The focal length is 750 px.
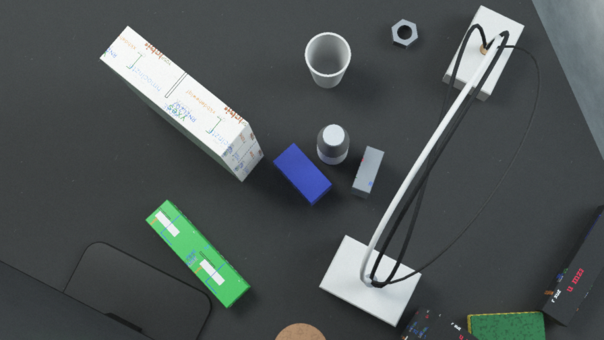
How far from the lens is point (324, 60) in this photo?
1.204 m

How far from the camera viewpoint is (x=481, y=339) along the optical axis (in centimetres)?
111.6

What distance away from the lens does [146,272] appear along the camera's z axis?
1161 millimetres

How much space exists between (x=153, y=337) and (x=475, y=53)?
0.659 metres

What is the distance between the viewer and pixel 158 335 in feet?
3.764

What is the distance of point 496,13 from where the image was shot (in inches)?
45.93

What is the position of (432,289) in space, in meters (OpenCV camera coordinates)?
(0.201, 0.183, 1.156)

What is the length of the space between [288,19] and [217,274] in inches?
16.80

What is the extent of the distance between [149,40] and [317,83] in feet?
0.938

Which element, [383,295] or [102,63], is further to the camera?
[102,63]

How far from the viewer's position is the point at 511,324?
3.666 ft

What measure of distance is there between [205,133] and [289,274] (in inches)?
12.72

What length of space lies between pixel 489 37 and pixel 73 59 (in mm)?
665

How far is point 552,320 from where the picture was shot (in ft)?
3.739

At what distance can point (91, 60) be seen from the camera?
1.222m

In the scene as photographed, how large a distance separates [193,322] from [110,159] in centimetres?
29.1

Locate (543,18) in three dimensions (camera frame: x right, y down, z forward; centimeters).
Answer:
(55.0, -34.4, 170.9)

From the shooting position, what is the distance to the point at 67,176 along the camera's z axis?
1.196 metres

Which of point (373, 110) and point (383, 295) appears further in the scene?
point (373, 110)

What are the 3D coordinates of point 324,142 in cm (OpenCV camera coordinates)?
(3.2, -3.9, 107.2)
